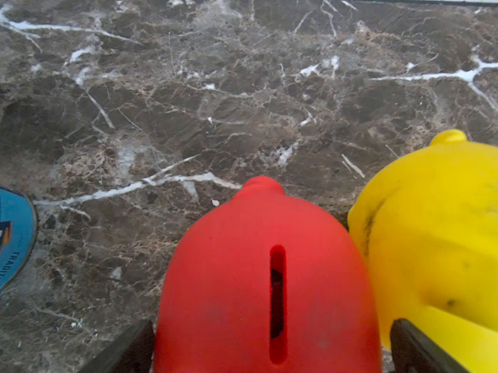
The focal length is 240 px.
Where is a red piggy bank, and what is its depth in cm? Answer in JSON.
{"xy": [268, 339], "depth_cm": 7.5}
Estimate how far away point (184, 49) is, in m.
0.233
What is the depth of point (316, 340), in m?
0.075
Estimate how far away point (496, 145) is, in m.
0.218
